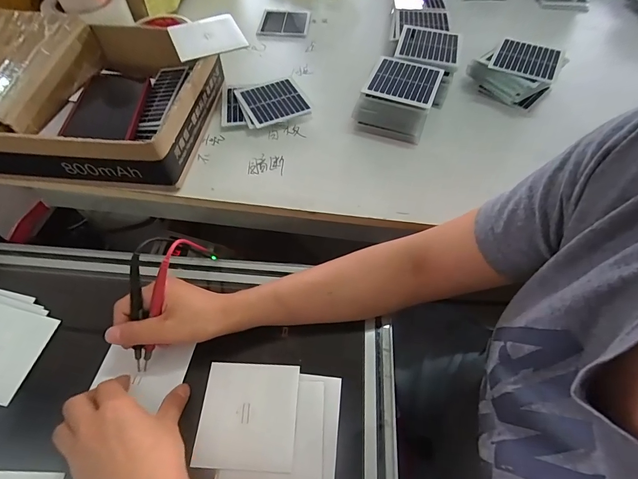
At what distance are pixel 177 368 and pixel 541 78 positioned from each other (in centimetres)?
57.8

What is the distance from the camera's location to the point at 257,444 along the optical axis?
0.32 metres

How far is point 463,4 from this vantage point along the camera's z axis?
0.70 meters

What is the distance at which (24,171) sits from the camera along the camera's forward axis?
16.62 inches

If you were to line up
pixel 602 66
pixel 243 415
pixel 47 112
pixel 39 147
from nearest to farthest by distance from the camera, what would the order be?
pixel 243 415, pixel 39 147, pixel 47 112, pixel 602 66

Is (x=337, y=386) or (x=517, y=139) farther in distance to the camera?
(x=517, y=139)

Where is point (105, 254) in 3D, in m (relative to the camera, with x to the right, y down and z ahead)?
(-0.274, 0.020, 0.456)

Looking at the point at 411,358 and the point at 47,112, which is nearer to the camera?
the point at 47,112

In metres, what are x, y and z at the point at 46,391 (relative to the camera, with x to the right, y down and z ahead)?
(-0.379, 0.212, 0.494)

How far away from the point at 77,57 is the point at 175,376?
1.455ft

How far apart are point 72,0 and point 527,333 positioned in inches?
27.45

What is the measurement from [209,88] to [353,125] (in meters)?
0.20

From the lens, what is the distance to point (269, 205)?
1.368ft

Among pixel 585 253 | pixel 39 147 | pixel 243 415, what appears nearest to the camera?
pixel 585 253

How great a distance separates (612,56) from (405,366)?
29.48 inches

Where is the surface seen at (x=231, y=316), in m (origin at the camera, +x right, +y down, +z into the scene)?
(-0.087, 0.076, 0.353)

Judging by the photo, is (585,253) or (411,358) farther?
(411,358)

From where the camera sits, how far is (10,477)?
303mm

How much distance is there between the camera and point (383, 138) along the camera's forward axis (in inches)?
18.81

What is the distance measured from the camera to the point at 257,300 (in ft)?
1.18

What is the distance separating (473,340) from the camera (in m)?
0.56

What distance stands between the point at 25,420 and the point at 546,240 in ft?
2.11

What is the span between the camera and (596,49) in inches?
28.06
